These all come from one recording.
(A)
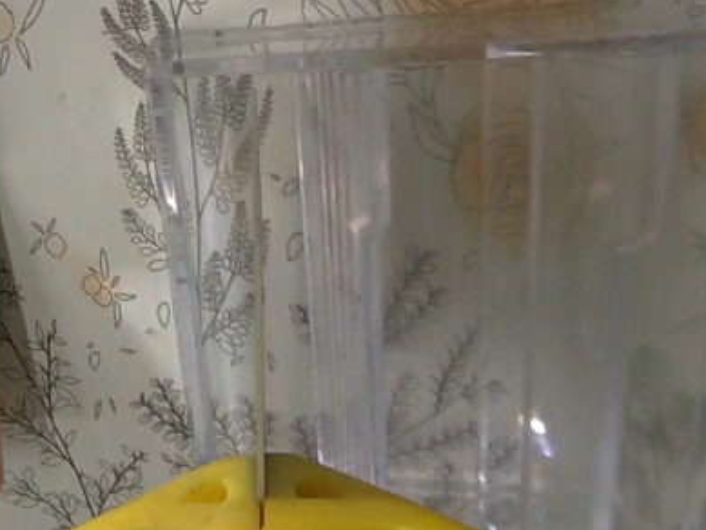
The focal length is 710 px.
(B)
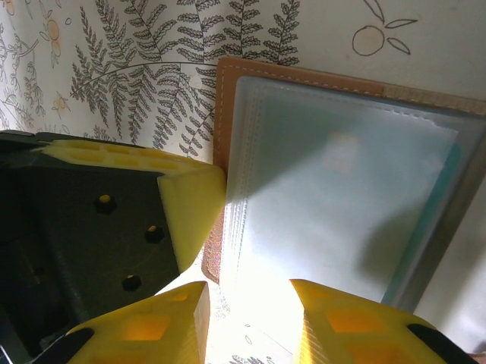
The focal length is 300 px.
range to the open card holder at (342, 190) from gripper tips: 4.4 centimeters.
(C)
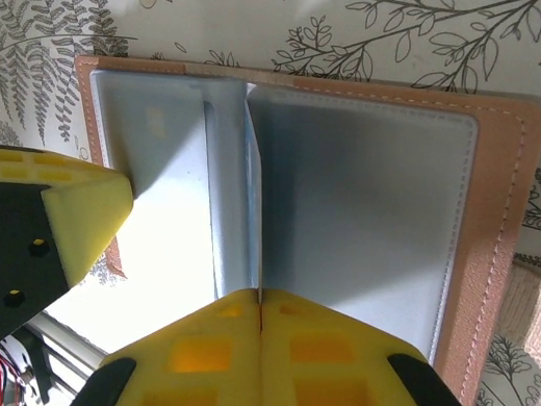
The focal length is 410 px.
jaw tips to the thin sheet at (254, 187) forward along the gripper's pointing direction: 4.3 centimeters.
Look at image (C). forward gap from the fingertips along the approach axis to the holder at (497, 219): 0.8 centimeters.
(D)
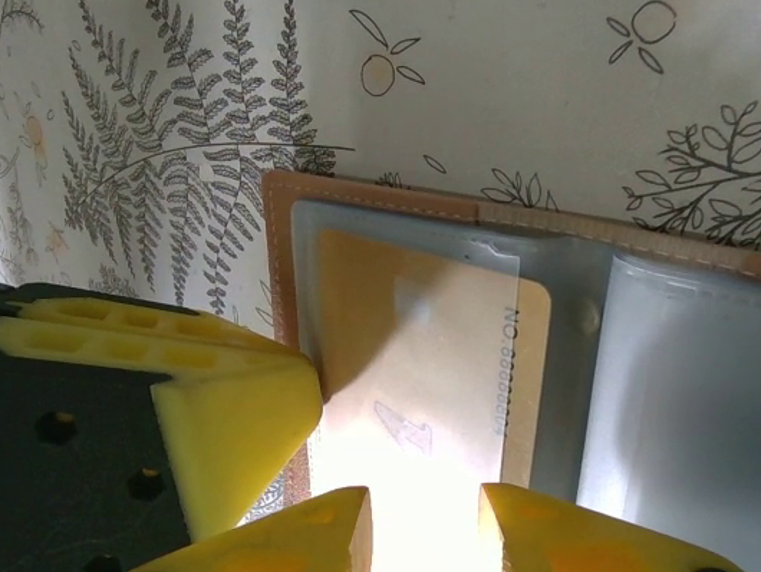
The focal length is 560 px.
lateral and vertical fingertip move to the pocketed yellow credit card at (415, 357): 0.2 centimeters left, then 1.4 centimeters up.
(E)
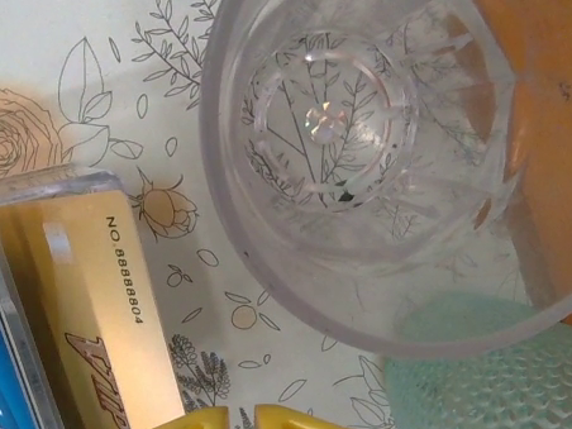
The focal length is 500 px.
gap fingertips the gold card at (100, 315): 4.3 centimeters.
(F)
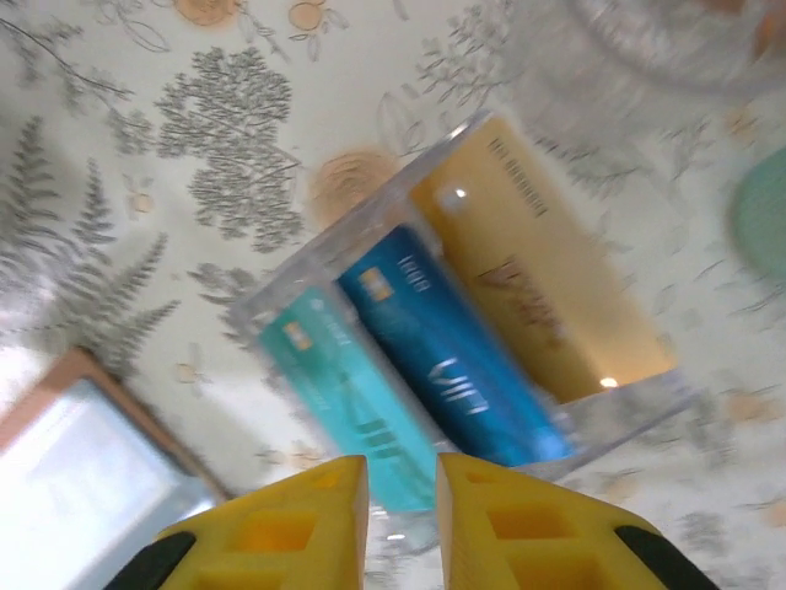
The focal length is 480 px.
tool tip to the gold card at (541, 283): 7.6 centimeters.
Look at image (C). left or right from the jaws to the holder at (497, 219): Right.
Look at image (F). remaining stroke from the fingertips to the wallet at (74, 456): 7.9 centimeters.
